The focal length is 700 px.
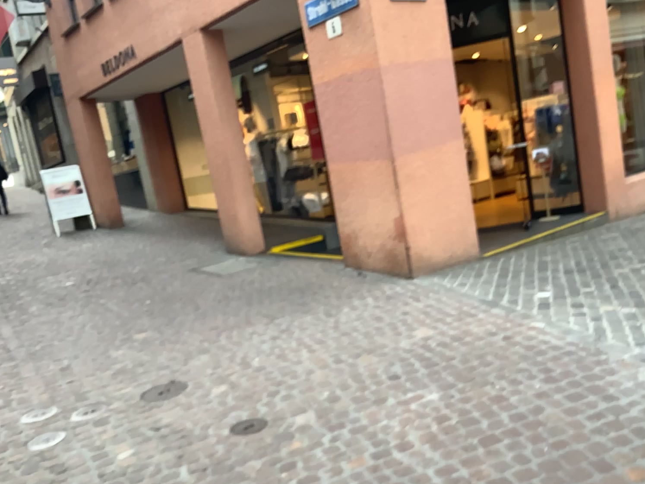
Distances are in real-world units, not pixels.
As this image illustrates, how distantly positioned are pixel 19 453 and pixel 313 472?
1.76 metres

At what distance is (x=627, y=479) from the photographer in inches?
97.1

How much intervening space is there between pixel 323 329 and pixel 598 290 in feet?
6.44

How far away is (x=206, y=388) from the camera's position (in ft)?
13.8

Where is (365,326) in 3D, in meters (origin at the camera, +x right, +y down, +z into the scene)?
(0.30, 0.59, 4.86)

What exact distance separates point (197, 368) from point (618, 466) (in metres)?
2.80

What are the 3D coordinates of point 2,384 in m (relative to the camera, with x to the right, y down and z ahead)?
(-2.23, 1.00, 4.91)

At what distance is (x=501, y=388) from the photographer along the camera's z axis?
3449 mm

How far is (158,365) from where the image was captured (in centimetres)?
478

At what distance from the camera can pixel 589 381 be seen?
3333mm

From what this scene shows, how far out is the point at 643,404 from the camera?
9.81 feet

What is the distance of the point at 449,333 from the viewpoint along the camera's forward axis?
14.5ft

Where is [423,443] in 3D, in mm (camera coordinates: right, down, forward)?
(448, 890, 3033)

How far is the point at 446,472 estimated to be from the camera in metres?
2.76

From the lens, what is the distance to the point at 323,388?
3885mm
